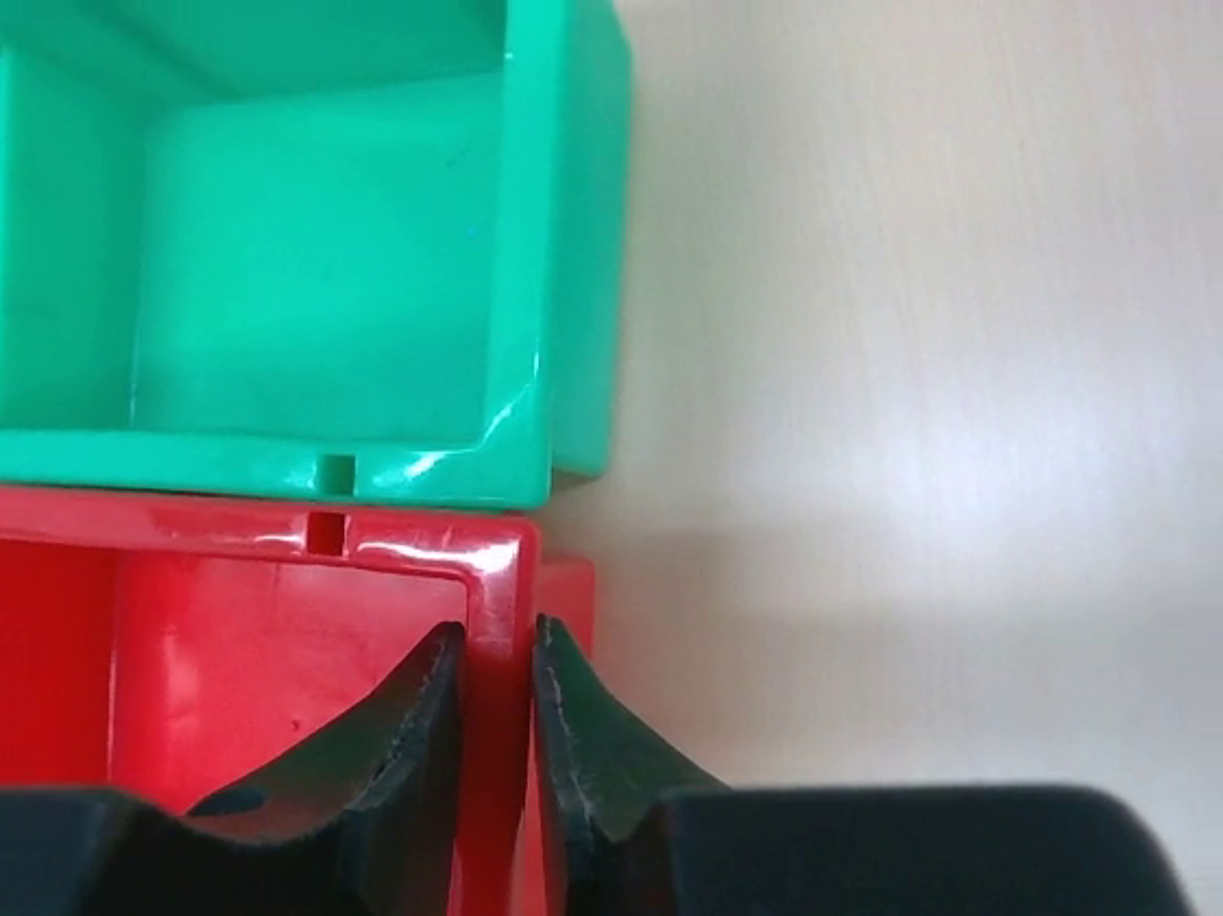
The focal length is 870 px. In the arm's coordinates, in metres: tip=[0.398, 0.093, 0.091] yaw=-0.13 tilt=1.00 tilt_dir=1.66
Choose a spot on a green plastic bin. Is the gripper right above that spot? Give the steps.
Green plastic bin: at (304, 238)
Spot straight below the gripper: (593, 631)
Offset right in the image ≈ -0.074 m
Offset up in the image ≈ 0.105 m
Image right, in the arm's axes = (cos(yaw), sin(yaw)) = (cos(-0.13), sin(-0.13)) = (0.992, -0.130)
Image up, in the arm's axes = (-sin(yaw), cos(yaw)) = (0.130, 0.992)
Move = offset right * image right + offset up * image up = -0.074 * (0.992, -0.130) + 0.105 * (0.130, 0.992) = (-0.060, 0.114) m
New position = tip + move = (0.398, 0.093) + (-0.060, 0.114) = (0.338, 0.207) m
Length of the move = sqrt((-0.060)^2 + 0.114^2) = 0.129 m
Lined up (within 0.02 m)? 0.129 >= 0.02, so no
